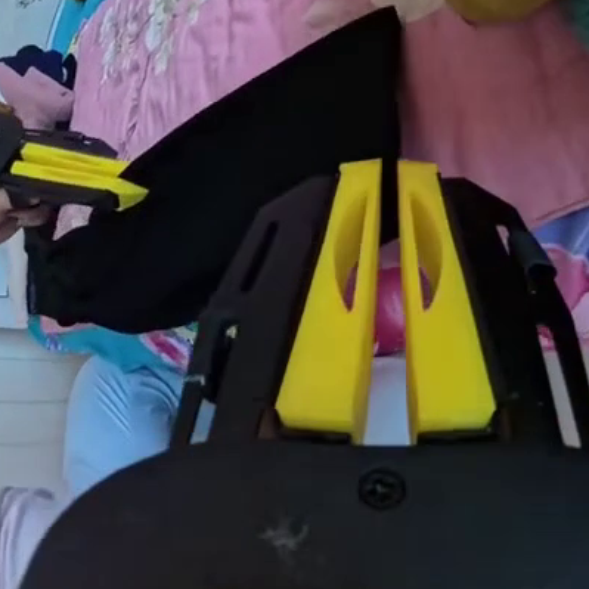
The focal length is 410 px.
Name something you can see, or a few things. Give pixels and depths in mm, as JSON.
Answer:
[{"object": "pants", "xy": [251, 149], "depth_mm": 268}]

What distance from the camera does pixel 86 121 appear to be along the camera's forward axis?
0.76m

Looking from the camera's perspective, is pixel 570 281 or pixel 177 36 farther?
pixel 177 36

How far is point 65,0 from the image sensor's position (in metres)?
1.34

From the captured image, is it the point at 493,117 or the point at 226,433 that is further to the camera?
the point at 493,117

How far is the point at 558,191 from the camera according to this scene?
0.14 metres

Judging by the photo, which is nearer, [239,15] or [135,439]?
[239,15]

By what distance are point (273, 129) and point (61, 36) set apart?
5.521 feet

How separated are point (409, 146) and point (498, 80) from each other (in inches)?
2.27

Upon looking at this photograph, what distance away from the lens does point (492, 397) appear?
2.49 inches

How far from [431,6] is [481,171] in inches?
3.80

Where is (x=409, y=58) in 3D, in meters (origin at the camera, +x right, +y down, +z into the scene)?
(0.058, -0.123, 0.184)

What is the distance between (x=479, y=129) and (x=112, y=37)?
82.3 cm

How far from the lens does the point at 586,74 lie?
11.7 cm

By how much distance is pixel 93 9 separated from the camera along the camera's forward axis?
2.978 feet

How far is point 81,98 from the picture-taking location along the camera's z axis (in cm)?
81.5

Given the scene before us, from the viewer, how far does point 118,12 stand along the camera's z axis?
680mm

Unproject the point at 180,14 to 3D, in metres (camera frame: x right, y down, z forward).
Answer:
(-0.156, -0.323, 0.415)
